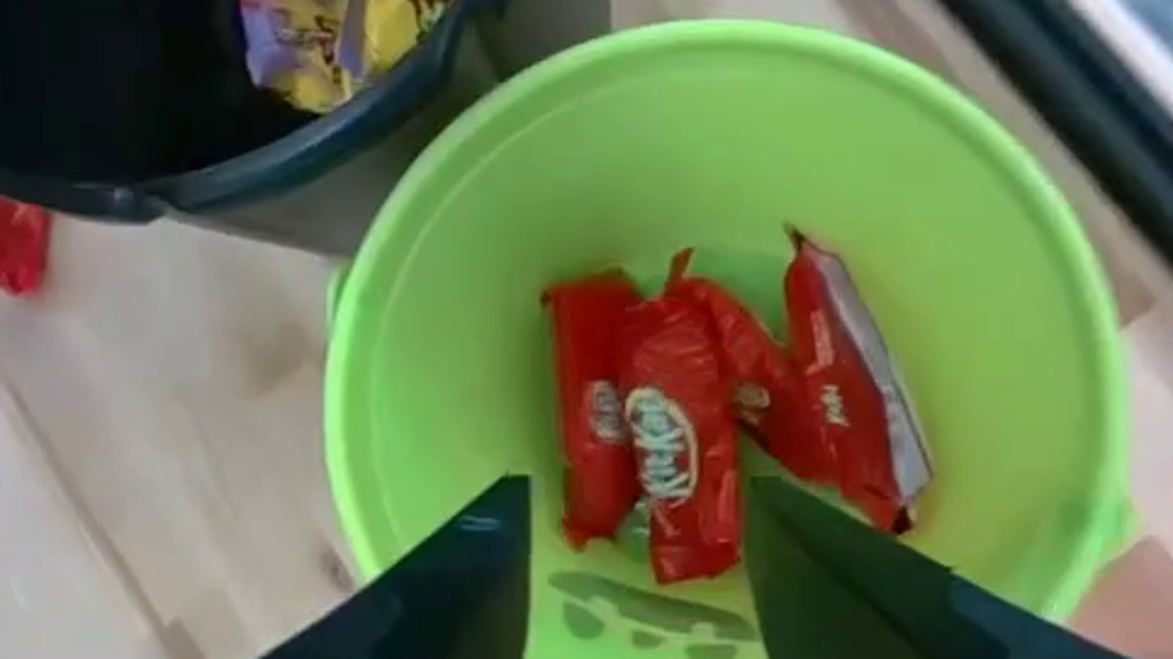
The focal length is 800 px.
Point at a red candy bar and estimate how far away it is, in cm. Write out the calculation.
Pixel: (590, 302)
Edges: (590, 279), (612, 536)
Size in the image = √((612 − 590)² + (536 − 279)²) = 258 px
True size ≈ 7.9 cm
Depth = focal length × true size ÷ size in the image = 800 × 7.9 ÷ 258 = 24.5 cm
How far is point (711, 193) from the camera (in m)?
0.216
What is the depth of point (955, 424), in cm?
18.5
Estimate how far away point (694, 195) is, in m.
0.219
